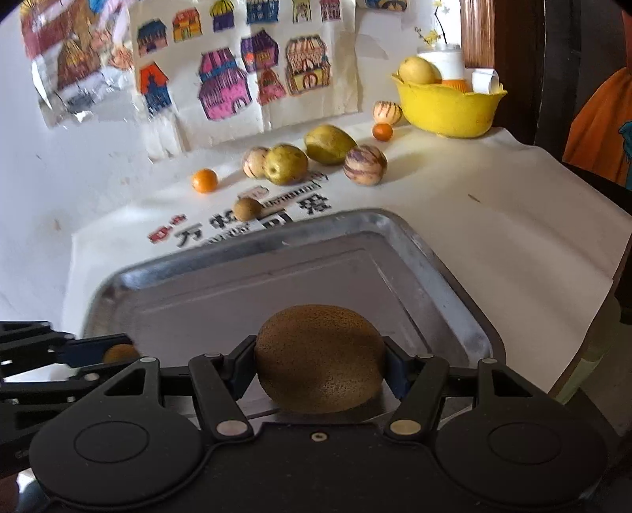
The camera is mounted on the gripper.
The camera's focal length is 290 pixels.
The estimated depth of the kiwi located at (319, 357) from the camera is 4 in.
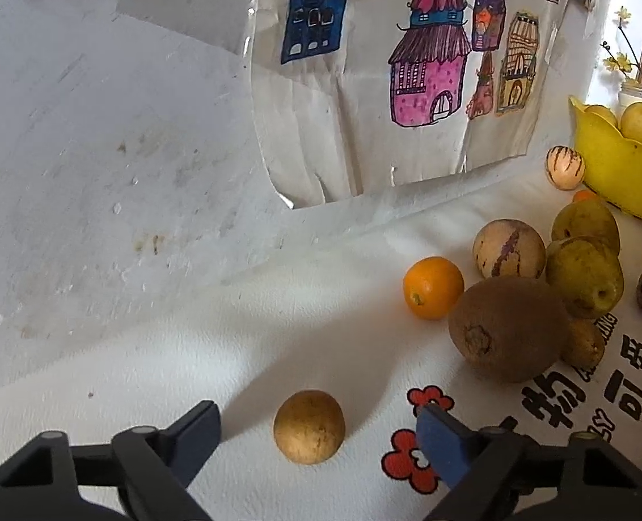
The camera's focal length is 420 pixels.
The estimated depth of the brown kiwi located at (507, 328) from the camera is 7 in.
